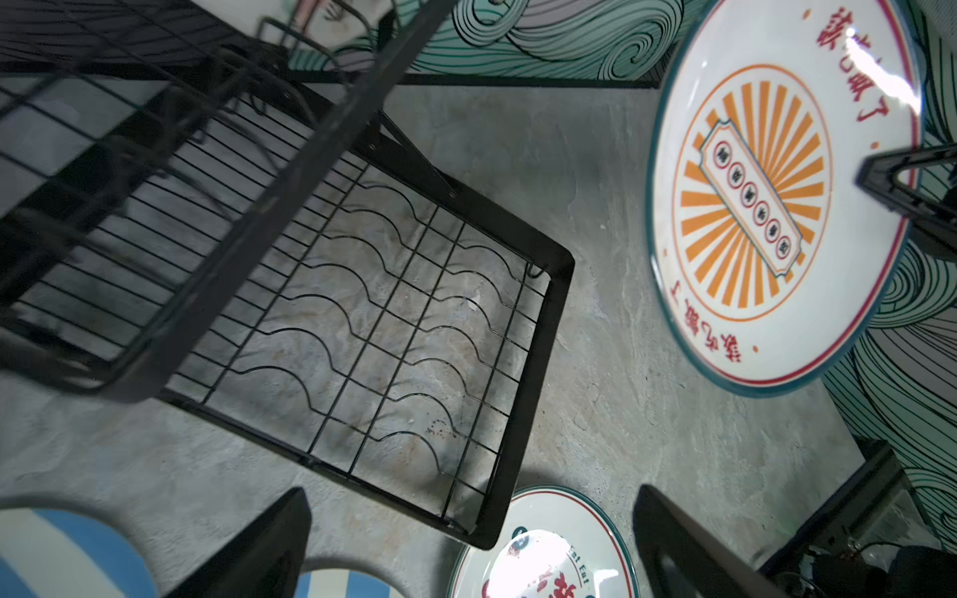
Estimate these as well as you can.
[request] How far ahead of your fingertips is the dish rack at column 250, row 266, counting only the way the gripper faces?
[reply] ~36 mm
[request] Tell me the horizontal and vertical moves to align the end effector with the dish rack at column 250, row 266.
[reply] 69 mm left, then 51 mm up
